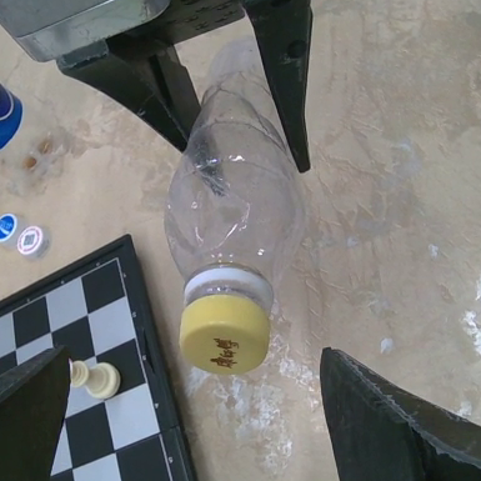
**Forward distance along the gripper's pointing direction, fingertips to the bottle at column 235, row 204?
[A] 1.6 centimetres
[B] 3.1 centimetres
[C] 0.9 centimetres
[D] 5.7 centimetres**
[D] 5.7 centimetres

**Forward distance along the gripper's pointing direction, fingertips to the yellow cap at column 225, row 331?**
1.0 centimetres.

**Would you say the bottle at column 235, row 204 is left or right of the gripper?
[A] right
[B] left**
[A] right

